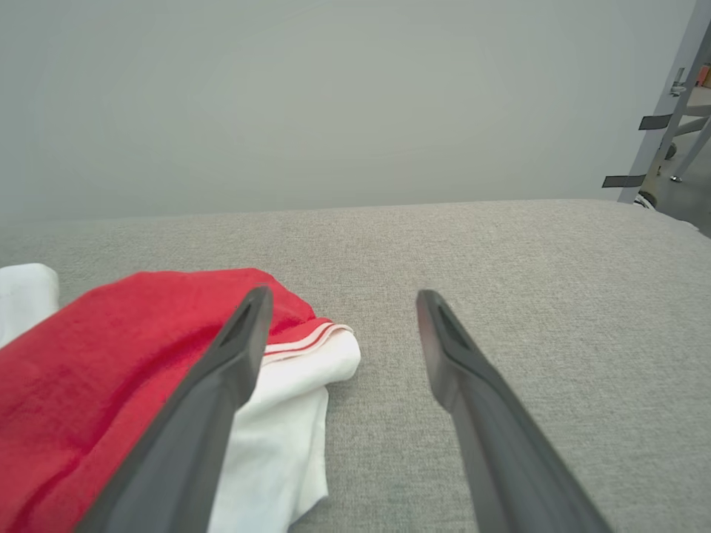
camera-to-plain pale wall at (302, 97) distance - 52.0 cm
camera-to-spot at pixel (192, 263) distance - 28.9 cm
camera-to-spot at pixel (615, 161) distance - 58.9 cm
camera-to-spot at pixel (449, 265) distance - 28.3 cm
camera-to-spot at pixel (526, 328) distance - 22.9 cm
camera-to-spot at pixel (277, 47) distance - 48.1 cm
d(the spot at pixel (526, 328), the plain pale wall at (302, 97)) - 44.4 cm
